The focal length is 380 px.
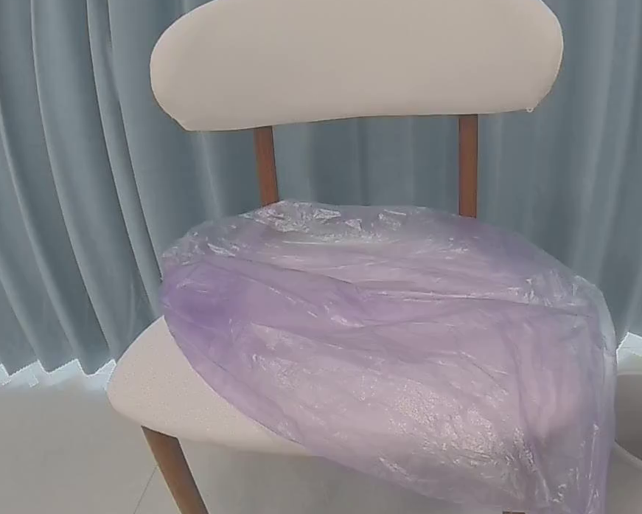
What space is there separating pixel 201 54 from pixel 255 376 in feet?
1.290

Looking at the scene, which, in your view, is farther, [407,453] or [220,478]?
[220,478]

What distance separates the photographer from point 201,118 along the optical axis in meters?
0.502

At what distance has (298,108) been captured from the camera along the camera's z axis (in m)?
0.504

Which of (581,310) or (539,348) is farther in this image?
(581,310)

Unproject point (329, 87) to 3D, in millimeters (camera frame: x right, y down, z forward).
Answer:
(5, -210, 476)

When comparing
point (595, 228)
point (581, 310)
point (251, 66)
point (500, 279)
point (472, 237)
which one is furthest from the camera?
point (595, 228)

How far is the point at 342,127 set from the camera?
31.18 inches

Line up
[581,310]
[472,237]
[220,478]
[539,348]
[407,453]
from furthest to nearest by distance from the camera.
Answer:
[220,478] → [472,237] → [581,310] → [539,348] → [407,453]

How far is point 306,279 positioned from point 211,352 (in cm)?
10.1

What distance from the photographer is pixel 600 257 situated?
32.93 inches

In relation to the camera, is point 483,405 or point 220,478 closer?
point 483,405

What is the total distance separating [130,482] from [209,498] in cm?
20.1

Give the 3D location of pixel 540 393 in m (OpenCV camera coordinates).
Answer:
(0.136, 0.081, 0.201)

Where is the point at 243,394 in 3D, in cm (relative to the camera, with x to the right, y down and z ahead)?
(-5.3, 8.7, 24.1)

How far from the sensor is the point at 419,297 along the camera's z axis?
0.313 meters

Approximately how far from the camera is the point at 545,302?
0.970 ft

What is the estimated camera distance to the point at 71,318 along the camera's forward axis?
1.039m

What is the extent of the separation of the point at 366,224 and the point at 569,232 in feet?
1.956

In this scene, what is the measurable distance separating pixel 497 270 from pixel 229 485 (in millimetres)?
648

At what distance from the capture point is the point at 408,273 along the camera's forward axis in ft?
1.190

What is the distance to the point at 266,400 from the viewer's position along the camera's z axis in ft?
0.749

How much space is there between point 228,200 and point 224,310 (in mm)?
566
